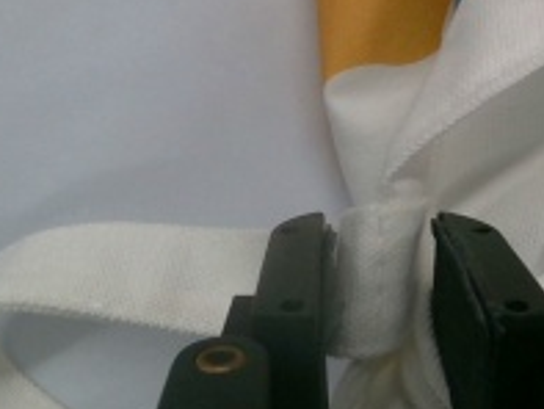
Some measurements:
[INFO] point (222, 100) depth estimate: 18.3 centimetres
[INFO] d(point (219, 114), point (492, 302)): 12.2 centimetres
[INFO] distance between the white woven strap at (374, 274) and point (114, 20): 13.0 centimetres
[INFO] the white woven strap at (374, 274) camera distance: 9.8 centimetres
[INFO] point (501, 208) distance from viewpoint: 12.3 centimetres
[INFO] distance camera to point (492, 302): 7.4 centimetres
